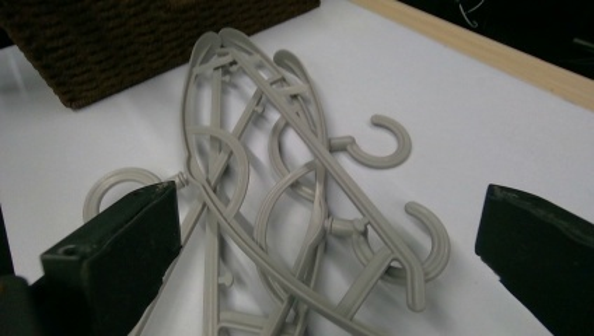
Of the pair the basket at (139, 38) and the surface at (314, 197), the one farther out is the basket at (139, 38).
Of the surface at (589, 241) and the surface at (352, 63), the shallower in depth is the surface at (589, 241).
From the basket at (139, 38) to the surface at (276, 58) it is sixteen centimetres.
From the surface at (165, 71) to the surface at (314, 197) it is twenty-six centimetres.
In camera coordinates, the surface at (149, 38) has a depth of thirty-four centimetres.
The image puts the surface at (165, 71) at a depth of thirty-eight centimetres.
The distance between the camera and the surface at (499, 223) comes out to eight centimetres.
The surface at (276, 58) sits thirty-eight centimetres from the camera.
